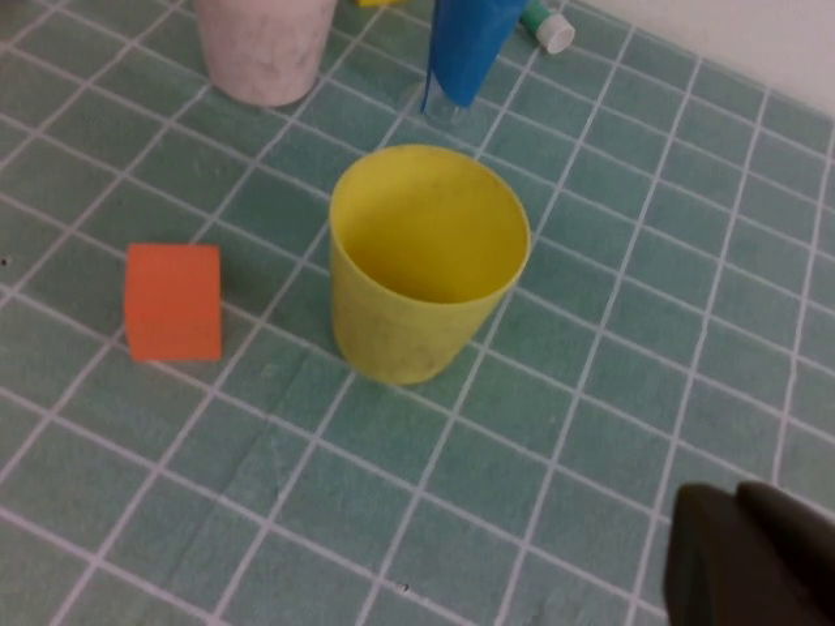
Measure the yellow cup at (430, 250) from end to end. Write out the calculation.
True span ~ 9.9 cm
Endpoints: (428, 147), (434, 375)
Apparent span = sqrt((434 - 428)**2 + (375 - 147)**2) = 228 px
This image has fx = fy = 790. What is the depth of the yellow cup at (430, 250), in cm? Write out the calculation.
Depth = focal length * true span / apparent span = 790 * 9.9 / 228 = 34.3 cm
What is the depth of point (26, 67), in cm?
41.3
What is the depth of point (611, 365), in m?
0.388
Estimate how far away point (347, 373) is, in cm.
35.5
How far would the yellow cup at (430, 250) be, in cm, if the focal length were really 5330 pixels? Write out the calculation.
Depth = focal length * true span / apparent span = 5330 * 9.9 / 228 = 231.4 cm
